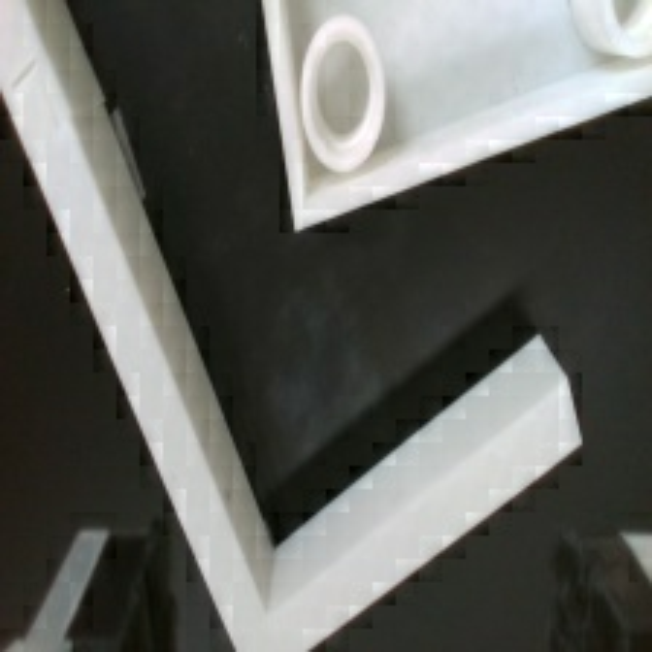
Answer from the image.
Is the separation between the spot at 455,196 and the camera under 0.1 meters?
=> no
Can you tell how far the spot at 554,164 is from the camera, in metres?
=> 0.212 meters
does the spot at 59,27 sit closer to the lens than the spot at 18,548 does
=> yes
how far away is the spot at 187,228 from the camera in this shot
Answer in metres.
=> 0.217 meters
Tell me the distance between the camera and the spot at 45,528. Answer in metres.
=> 0.247 meters
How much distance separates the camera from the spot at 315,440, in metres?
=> 0.238 meters
